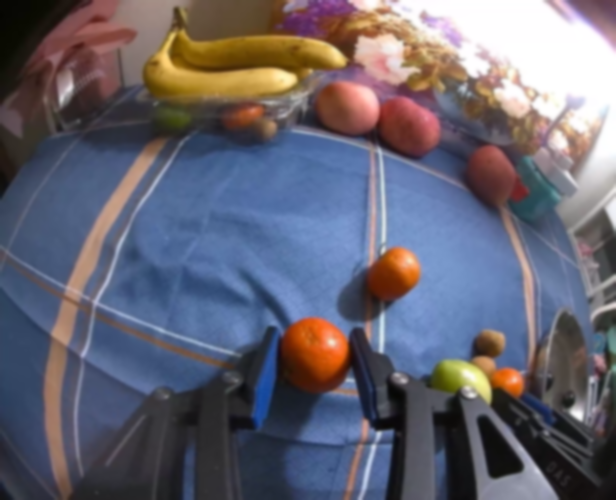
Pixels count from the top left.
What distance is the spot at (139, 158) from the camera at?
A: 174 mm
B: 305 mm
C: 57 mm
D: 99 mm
A: 174 mm
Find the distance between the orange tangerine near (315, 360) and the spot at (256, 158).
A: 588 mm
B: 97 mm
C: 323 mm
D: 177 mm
D: 177 mm
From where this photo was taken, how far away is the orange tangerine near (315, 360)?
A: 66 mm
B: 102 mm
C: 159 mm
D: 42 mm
B: 102 mm
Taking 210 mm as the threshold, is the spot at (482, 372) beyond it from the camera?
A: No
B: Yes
A: No
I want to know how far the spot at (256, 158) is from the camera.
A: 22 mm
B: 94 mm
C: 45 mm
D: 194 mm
D: 194 mm
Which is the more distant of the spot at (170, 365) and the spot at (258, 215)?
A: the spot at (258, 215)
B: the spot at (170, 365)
A: the spot at (258, 215)
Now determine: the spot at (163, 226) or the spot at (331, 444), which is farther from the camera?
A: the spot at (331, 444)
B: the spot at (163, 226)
B: the spot at (163, 226)
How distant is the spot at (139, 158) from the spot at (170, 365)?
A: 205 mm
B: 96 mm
A: 205 mm
